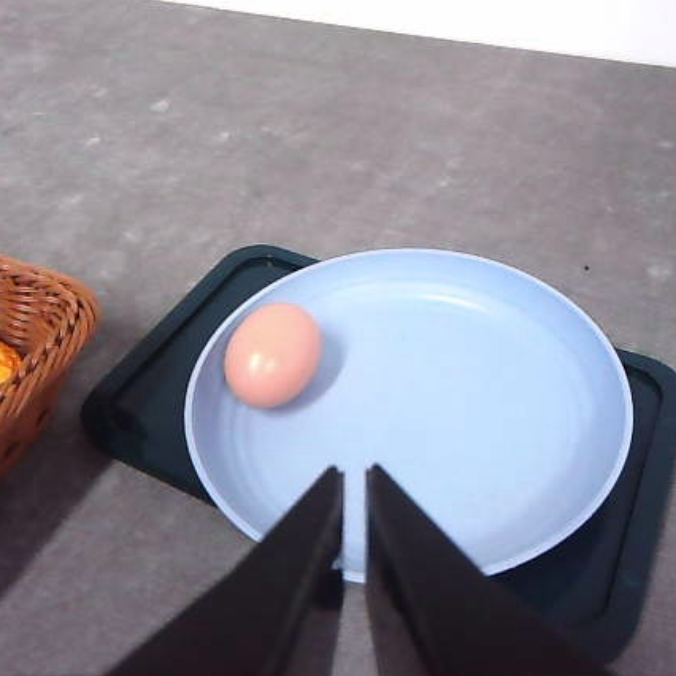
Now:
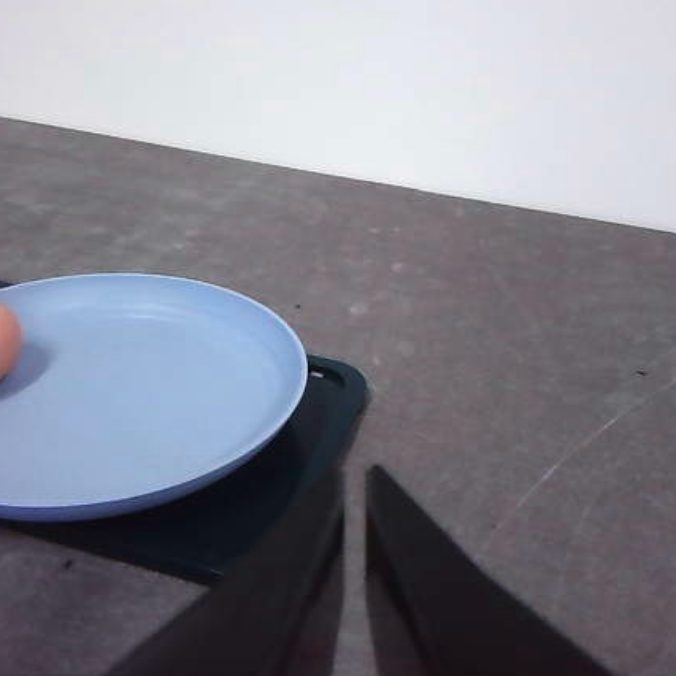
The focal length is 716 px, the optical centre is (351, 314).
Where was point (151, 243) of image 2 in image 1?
[413, 181]
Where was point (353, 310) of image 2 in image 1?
[653, 272]
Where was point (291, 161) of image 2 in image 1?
[552, 43]
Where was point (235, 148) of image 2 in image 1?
[486, 32]
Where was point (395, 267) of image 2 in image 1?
out of view
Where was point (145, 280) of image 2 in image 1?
[427, 256]
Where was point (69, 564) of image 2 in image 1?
hidden
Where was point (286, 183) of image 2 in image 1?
[550, 77]
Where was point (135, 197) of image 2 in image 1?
[388, 115]
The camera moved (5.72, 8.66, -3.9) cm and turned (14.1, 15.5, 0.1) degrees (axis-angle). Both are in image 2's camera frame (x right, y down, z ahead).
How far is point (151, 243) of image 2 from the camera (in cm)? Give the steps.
In image 1: (413, 181)
Lens distortion: small
Without the rotation = (413, 181) rotated by (-14.1, -15.5, -0.1) degrees = (217, 359)
Disparity in y = 359 - 243 = 116 px
Pixels from centre = 359 - 314 = 45 px
Depth = (focal length * move down - pixels from centre * move ahead) / disparity = (716 * 8.66 - 45 * (-3.9)) / 116 = (6200.56 - (-175.5)) / 116 = 6376.06 / 116 = 55.0 cm
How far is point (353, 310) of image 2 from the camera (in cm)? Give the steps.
In image 1: (653, 272)
Lens distortion: small
Without the rotation = (653, 272) rotated by (-14.1, -15.5, -0.1) degrees = (446, 447)
Disparity in y = 447 - 310 = 137 px
Pixels from centre = 447 - 314 = 133 px
Depth = (focal length * move down - pixels from centre * move ahead) / disparity = (716 * 8.66 - 133 * (-3.9)) / 137 = (6200.56 - (-518.7)) / 137 = 6719.26 / 137 = 49.0 cm
